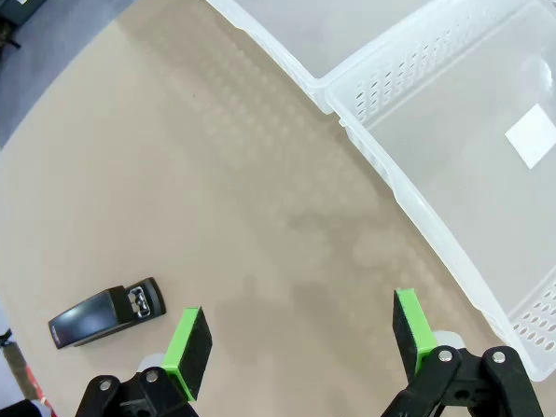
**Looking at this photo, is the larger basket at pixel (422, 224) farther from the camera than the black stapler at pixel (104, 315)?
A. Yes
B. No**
B

